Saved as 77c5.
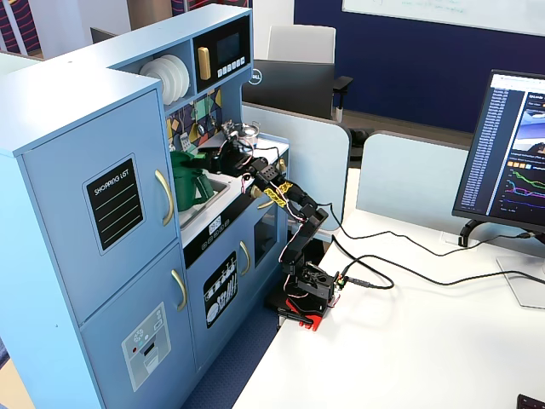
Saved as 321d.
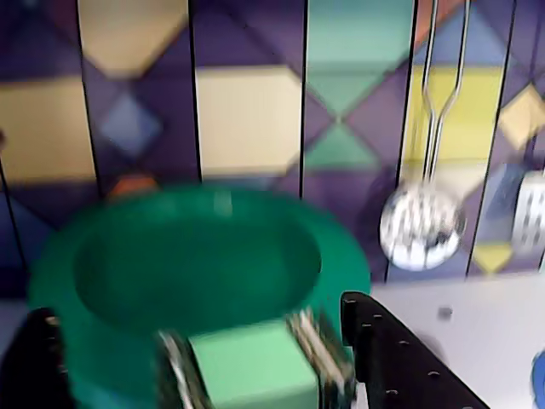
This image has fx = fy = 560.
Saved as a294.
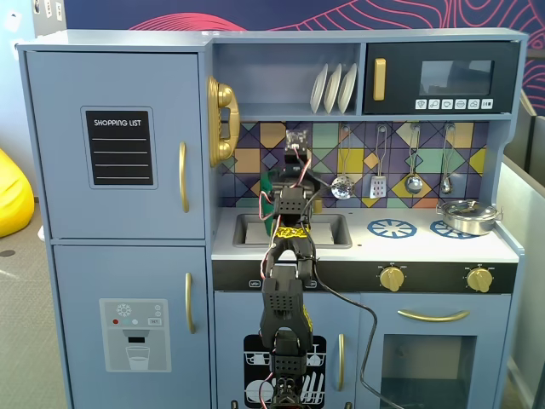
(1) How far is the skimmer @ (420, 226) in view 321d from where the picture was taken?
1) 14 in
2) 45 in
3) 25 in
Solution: 1
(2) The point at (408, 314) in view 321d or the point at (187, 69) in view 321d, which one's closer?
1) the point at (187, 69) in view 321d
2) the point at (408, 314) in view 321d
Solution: 1
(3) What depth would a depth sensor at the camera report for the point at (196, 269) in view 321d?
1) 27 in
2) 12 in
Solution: 2
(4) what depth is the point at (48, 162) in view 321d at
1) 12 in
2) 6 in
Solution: 1
